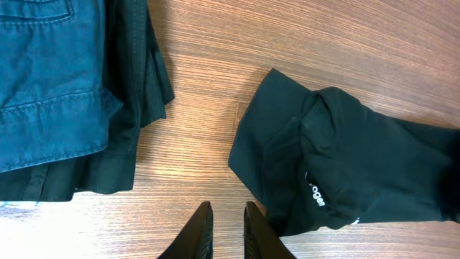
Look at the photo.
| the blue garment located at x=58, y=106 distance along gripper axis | 0.070 metres |
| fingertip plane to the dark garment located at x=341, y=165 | 0.193 metres |
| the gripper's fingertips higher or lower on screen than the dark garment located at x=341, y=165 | lower |
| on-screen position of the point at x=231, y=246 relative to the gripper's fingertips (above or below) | below |
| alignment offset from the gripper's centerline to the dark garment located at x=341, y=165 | 0.151 metres right, 0.111 metres down |
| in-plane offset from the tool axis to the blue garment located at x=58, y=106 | 0.111 metres left, 0.020 metres up |
